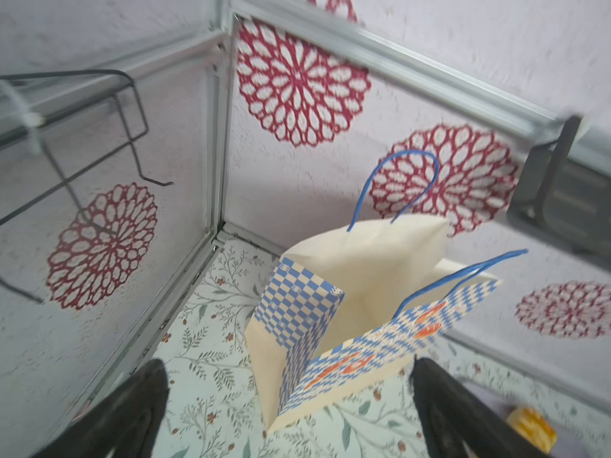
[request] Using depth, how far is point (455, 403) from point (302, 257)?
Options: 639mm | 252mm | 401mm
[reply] 252mm
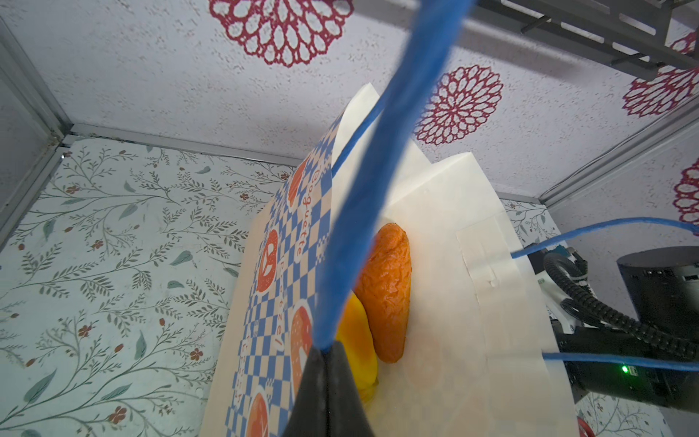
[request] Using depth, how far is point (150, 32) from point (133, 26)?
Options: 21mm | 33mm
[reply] 21mm
